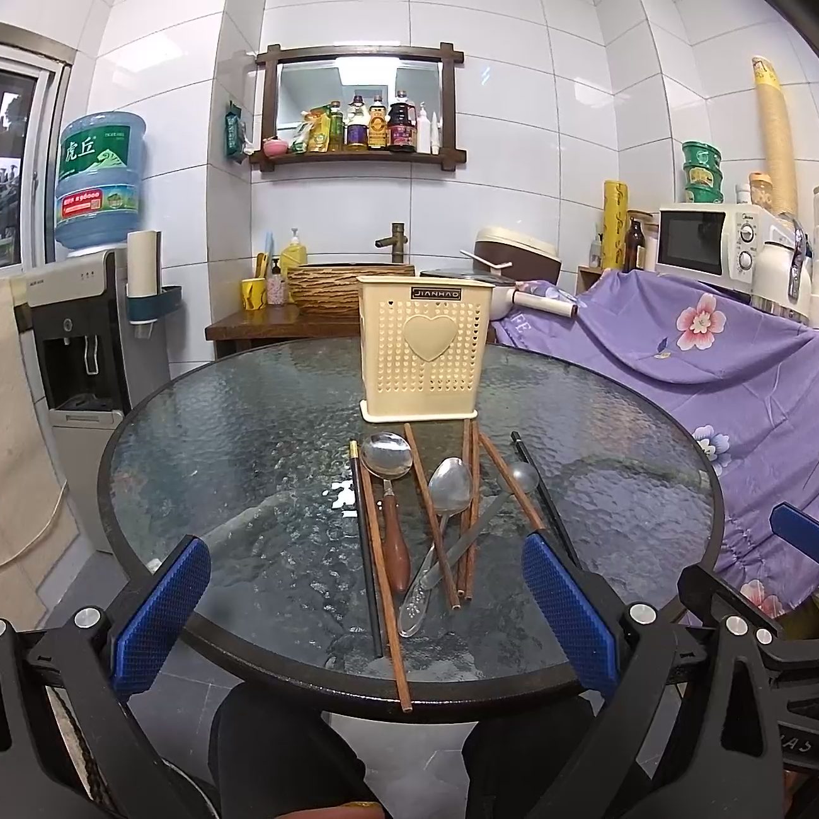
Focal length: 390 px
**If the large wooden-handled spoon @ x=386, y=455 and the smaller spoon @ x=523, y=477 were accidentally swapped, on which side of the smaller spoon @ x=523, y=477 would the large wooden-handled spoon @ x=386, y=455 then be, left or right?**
right

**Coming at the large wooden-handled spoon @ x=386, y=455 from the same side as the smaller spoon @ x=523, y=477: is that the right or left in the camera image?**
right

